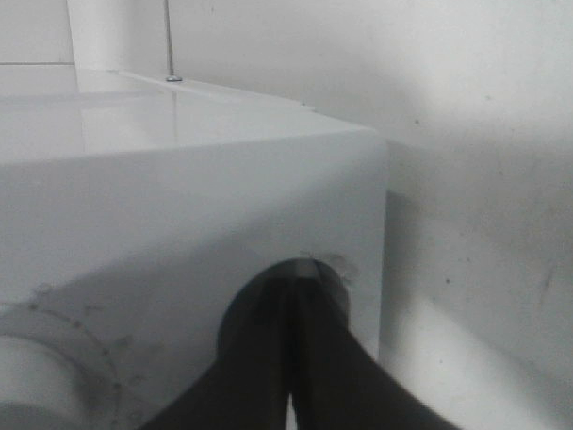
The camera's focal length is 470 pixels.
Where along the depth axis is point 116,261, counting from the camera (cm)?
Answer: approximately 8.8 cm
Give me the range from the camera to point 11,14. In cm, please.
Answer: approximately 73.9 cm
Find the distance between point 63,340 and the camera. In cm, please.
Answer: approximately 8.7 cm
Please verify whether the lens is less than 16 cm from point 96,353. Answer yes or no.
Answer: yes
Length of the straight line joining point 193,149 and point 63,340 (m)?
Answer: approximately 0.042 m
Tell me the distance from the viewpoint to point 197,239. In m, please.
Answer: approximately 0.094 m
